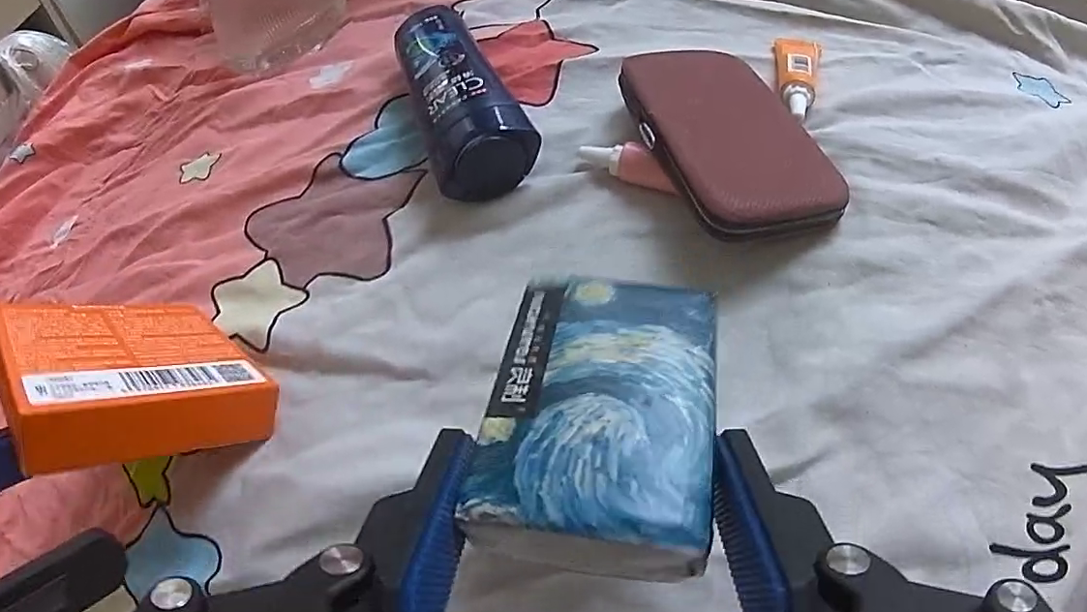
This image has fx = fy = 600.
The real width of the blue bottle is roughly 0.038 meters.
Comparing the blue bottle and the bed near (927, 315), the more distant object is the blue bottle.
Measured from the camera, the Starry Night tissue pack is 0.109 meters away.
